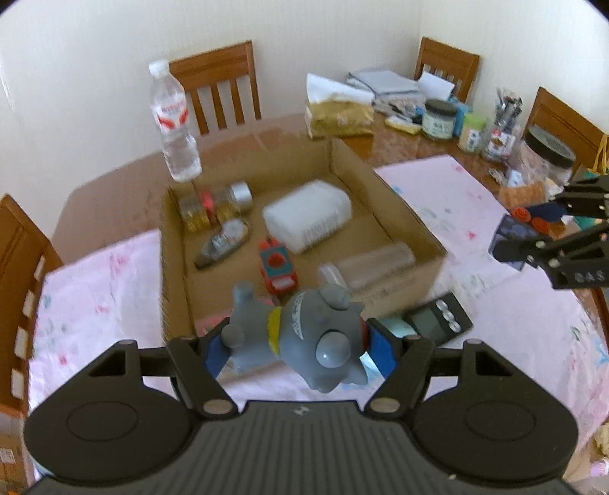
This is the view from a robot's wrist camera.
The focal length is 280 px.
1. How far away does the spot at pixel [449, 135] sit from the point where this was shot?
Roughly 50.6 centimetres
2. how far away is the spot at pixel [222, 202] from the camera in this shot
Roughly 34.3 centimetres
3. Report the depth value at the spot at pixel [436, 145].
Roughly 51.1 centimetres
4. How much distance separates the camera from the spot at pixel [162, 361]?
Roughly 8.6 centimetres
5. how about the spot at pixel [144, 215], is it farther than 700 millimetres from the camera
No
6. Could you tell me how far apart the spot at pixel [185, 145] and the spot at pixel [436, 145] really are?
Roughly 48.9 centimetres
